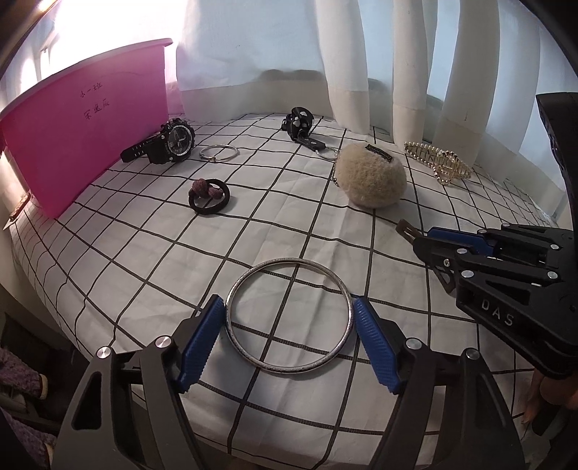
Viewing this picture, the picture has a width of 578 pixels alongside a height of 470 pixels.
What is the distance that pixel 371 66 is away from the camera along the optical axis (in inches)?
10.67

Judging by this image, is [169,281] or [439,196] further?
[439,196]

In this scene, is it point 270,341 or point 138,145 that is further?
point 138,145

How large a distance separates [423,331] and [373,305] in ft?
0.126

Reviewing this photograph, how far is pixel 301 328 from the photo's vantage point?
0.115m

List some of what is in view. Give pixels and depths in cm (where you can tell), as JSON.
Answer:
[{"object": "pink bin", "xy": [87, 123]}, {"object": "small silver ring", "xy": [219, 152]}, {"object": "black watch", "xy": [170, 143], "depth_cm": 21.5}, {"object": "fluffy beige pouch", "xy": [374, 175], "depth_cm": 15.6}, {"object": "large silver bangle", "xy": [289, 315]}, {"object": "black keychain", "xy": [302, 127], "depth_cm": 26.5}]

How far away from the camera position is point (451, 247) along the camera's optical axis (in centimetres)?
11.6

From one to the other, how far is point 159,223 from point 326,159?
18.6 cm

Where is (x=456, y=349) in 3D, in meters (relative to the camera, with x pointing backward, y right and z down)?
(-0.099, 0.107, 0.069)

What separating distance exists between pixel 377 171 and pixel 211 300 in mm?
145

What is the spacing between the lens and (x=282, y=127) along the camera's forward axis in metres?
0.298

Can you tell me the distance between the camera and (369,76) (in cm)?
28.5

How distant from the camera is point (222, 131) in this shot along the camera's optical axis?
302mm

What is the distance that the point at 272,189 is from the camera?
19.6 centimetres

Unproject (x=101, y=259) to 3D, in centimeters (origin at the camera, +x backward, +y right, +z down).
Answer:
(-13.9, -16.1, 1.6)

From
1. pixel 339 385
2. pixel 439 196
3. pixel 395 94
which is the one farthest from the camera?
pixel 395 94

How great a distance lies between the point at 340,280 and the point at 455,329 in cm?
9.0

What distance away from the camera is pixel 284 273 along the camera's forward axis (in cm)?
13.9
